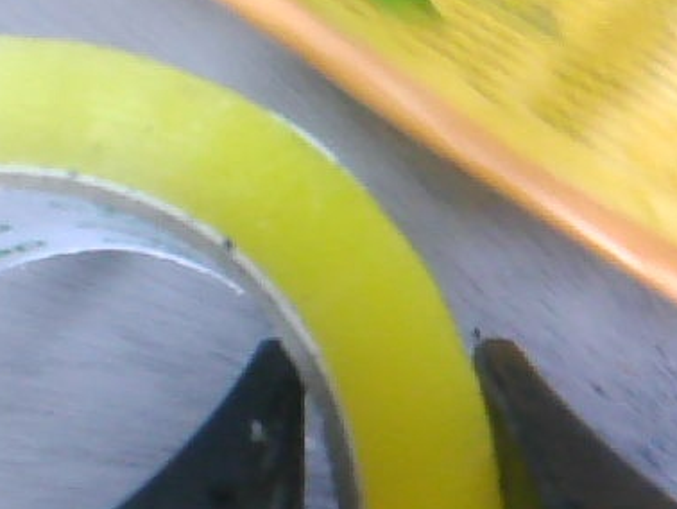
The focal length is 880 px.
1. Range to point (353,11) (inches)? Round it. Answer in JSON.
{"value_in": 10}
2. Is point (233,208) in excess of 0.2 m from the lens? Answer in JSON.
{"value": false}
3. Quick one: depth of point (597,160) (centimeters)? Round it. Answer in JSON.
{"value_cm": 22}
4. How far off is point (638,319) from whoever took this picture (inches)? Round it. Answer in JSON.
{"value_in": 9}
